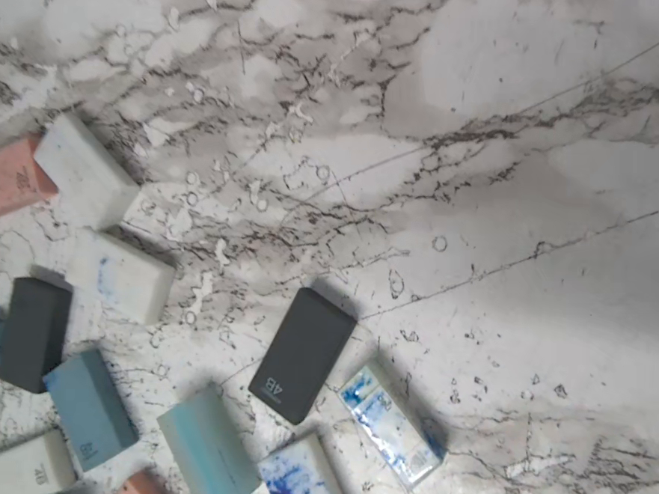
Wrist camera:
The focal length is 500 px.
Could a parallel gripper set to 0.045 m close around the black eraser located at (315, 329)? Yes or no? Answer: yes
